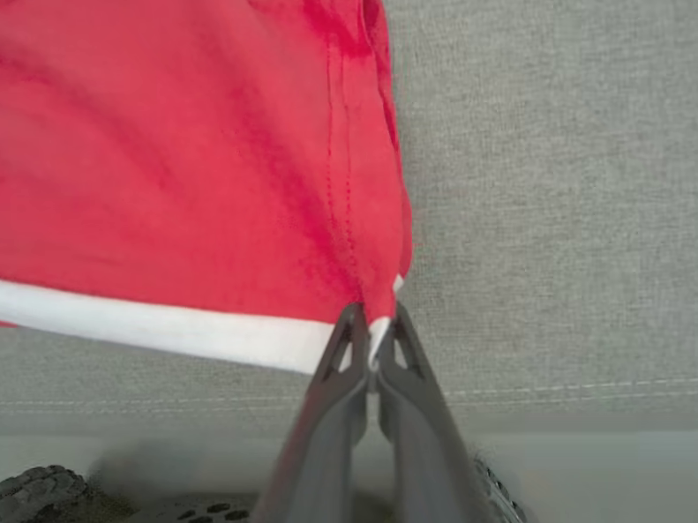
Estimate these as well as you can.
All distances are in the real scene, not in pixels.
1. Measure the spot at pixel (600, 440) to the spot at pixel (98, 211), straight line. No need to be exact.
around 0.22 metres
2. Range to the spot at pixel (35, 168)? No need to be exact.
around 0.19 metres
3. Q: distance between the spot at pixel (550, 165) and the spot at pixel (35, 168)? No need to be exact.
around 0.21 metres
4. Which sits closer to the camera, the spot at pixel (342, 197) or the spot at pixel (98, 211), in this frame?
the spot at pixel (342, 197)
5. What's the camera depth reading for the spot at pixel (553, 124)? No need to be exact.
around 0.16 metres
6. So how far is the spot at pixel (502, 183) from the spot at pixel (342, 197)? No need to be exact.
around 0.06 metres
